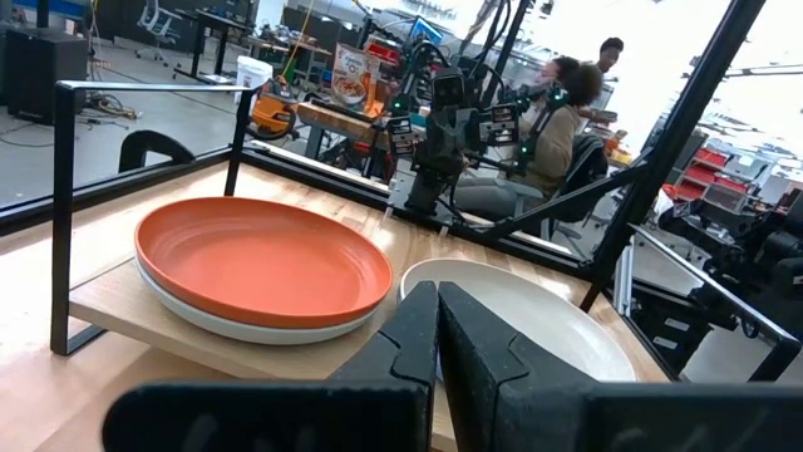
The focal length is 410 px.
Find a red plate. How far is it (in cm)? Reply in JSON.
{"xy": [255, 259], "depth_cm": 35.1}
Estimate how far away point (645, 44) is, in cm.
369.2
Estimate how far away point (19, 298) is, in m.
0.30
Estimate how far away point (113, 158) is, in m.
2.60
